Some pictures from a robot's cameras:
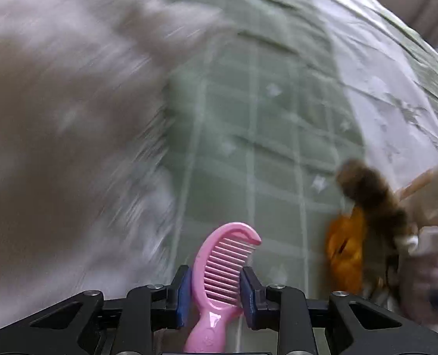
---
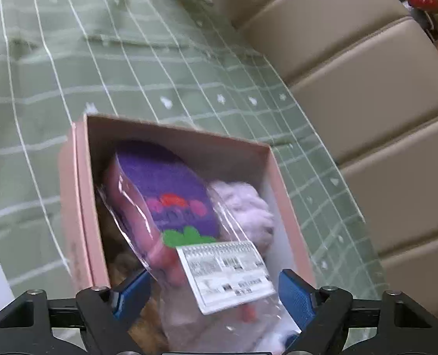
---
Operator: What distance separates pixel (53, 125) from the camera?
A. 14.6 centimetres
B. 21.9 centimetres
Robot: B
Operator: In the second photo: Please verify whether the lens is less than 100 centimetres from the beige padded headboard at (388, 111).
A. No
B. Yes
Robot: B
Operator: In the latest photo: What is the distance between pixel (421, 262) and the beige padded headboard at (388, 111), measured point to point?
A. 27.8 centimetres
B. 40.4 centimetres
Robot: A
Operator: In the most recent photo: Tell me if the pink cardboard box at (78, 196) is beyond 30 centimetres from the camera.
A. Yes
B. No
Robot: B
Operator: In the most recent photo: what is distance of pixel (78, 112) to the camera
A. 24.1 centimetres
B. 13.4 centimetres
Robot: A
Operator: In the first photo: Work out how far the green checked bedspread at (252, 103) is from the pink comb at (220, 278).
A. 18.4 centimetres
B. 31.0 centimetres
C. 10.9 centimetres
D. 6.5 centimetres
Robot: A
